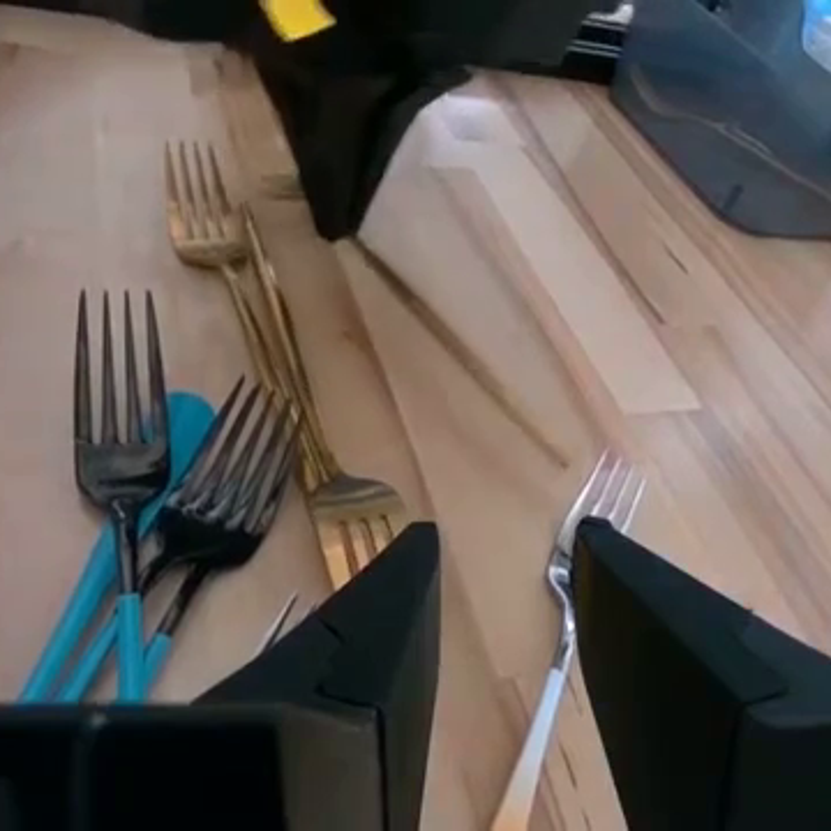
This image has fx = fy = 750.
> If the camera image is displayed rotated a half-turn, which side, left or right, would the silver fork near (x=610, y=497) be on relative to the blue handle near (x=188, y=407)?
Left
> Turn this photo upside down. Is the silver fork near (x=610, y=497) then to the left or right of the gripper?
Left
